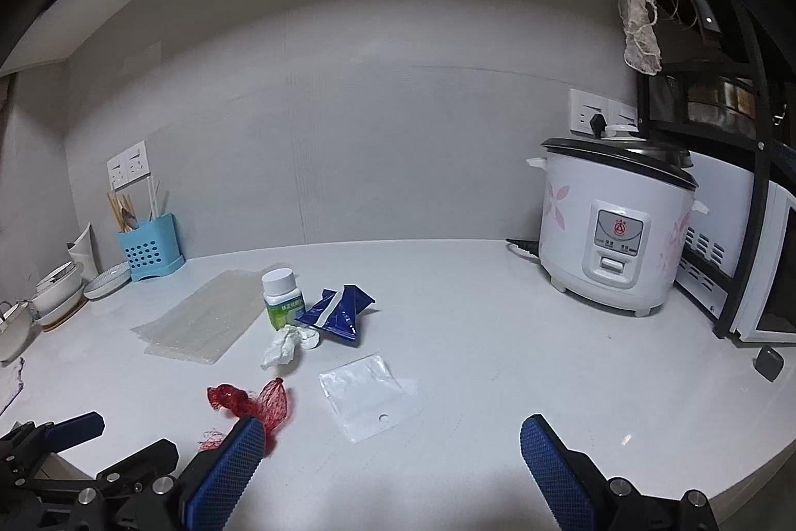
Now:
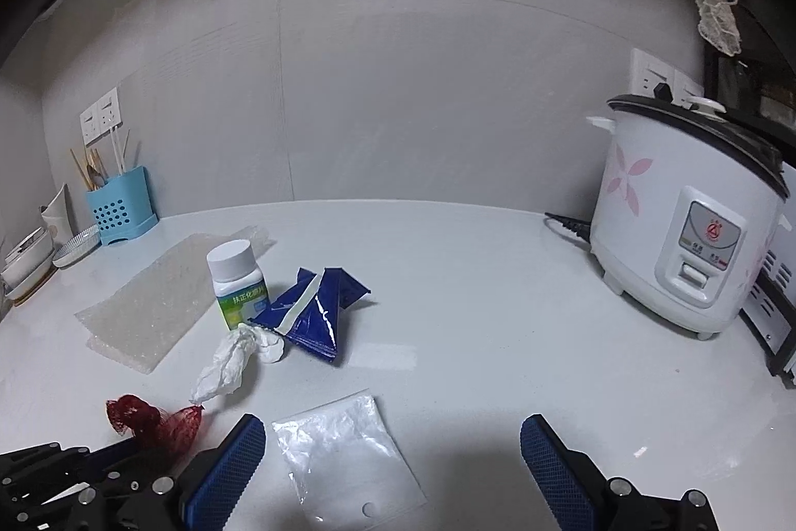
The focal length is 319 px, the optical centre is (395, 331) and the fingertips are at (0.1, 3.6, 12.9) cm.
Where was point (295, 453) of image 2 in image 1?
[334, 389]
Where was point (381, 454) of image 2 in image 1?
[389, 388]
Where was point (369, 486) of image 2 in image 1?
[383, 405]
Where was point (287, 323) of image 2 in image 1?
[321, 321]
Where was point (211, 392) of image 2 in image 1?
[276, 360]
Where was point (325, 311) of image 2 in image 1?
[347, 312]
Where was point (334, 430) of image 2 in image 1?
[358, 375]
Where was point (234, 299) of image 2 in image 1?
[282, 307]
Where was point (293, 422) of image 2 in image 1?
[333, 372]
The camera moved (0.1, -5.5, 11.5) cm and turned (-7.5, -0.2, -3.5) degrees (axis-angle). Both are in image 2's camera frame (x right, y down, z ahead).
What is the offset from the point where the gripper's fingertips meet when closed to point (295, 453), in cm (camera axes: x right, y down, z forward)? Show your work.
Same point in image 1: (334, 389)
Lens distortion: too large to triangulate
Estimated depth ≈ 16.8 cm
Right of the camera ≈ -5.8 cm
Down from the camera ≈ 7.0 cm
Offset = (right, down, depth) − fingertips = (-5.8, 7.0, 16.8) − (0.1, 3.6, 12.9) = (-5.9, 3.4, 3.9) cm
Between the fingers? no
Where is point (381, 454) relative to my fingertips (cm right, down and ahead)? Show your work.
Same point in image 1: (389, 388)
Lens distortion: small
Corrected for the turn = (389, 388) rotated by (7.5, 0.2, 3.5) degrees = (388, 345)
Disparity in y = 345 − 454 = -109 px
Pixels from centre = 345 − 331 = 14 px
Depth = (focal length × move down − pixels from centre × move ahead) ÷ disparity = (319 × (-5.5) − 14 × 11.5) ÷ (-109) = (-1754.5 − 161) ÷ (-109) = -1915.5 ÷ (-109) = 17.6 cm
Right of the camera ≈ -0.8 cm
Down from the camera ≈ 7.2 cm
Offset = (right, down, depth) − fingertips = (-0.8, 7.2, 17.6) − (0.1, 3.6, 12.9) = (-0.9, 3.6, 4.7) cm
Between the fingers? no
